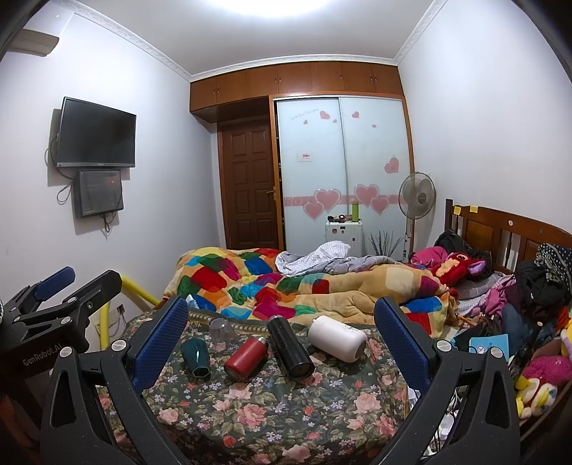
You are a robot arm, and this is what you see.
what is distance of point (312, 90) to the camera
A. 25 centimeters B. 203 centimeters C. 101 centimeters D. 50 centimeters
B.
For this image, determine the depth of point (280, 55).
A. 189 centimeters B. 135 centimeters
A.
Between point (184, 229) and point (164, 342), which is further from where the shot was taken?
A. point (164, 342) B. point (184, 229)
B.
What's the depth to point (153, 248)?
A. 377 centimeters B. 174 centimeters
B.
